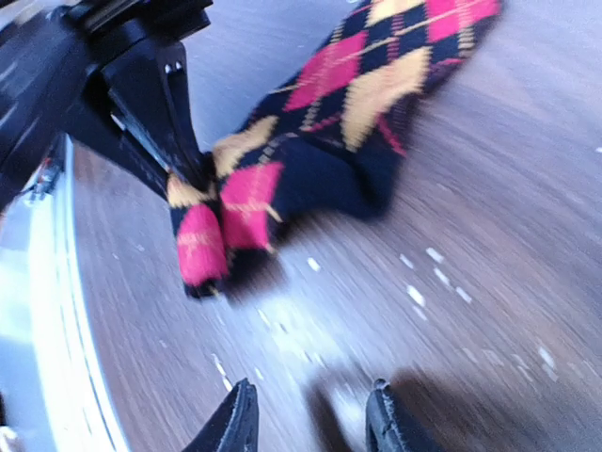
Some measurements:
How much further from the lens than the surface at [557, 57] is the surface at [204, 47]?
Just about 13.7 centimetres.

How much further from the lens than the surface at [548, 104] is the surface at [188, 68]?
Just about 13.8 centimetres.

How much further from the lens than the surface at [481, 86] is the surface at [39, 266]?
Just about 17.6 centimetres.

